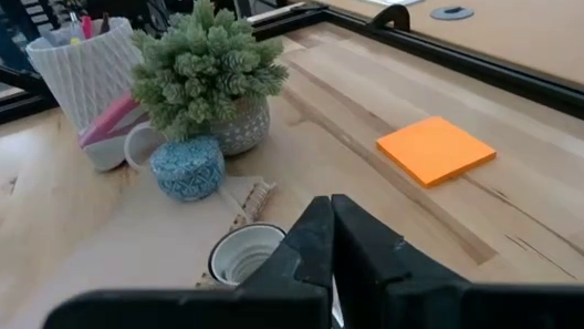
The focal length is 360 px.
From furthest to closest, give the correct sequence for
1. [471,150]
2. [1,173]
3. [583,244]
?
[1,173]
[471,150]
[583,244]

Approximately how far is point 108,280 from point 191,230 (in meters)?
0.068

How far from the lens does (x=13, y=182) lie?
41.5 centimetres

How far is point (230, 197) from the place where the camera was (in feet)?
1.017

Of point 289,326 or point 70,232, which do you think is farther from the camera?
point 70,232

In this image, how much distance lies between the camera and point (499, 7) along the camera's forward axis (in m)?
0.619

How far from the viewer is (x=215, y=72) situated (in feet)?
0.990

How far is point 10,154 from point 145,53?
29.8cm

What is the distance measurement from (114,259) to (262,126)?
0.176 m

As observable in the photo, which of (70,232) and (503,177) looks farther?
(70,232)

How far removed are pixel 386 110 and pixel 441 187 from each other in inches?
5.35

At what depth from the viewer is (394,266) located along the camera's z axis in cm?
6.4

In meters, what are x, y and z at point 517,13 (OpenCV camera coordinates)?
(0.377, -0.252, 0.580)

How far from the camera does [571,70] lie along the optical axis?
408 millimetres

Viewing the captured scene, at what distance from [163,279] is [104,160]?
185mm

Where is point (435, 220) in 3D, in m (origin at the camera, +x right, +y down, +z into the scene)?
(0.107, 0.042, 0.267)

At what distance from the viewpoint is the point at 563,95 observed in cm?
33.9

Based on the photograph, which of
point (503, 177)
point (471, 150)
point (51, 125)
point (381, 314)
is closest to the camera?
point (381, 314)

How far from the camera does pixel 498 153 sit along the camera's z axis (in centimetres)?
31.3

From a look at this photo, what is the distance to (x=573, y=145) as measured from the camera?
11.93 inches

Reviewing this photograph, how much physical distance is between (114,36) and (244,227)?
340mm

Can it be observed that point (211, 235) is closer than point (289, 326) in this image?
No

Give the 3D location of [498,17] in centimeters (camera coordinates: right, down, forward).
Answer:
(34.5, -24.6, 58.1)
